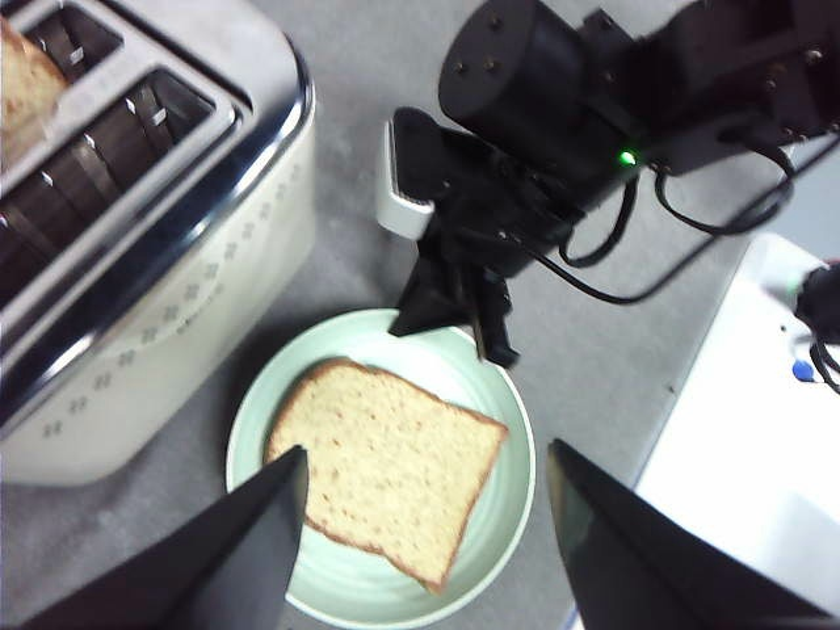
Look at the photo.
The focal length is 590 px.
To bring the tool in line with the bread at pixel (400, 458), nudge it left.
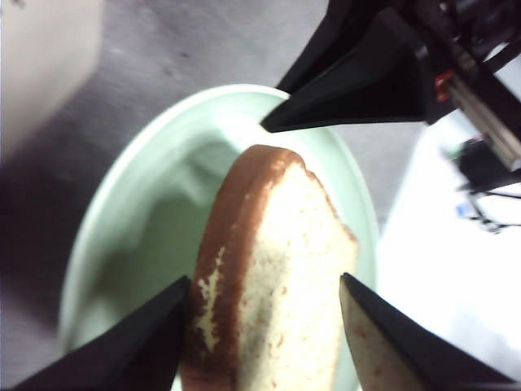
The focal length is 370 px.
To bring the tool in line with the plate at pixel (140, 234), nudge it left.
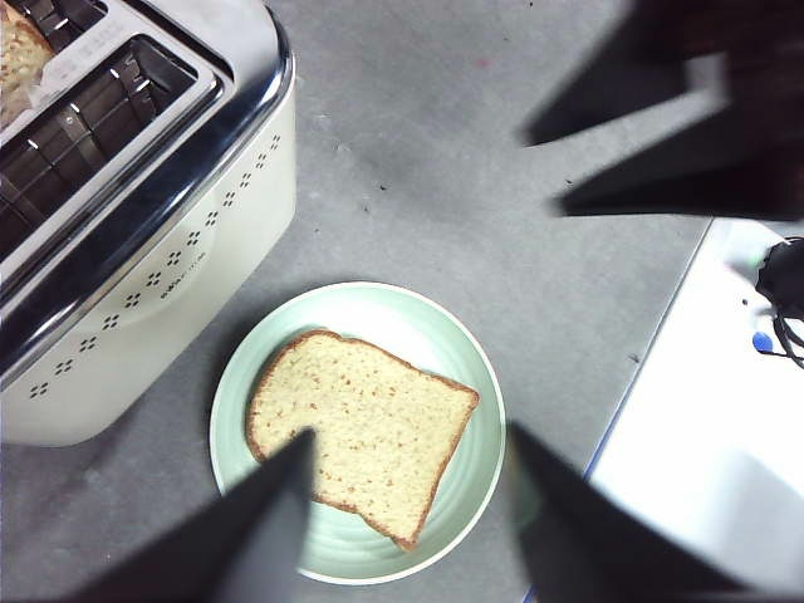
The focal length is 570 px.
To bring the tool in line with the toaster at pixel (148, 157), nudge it left.
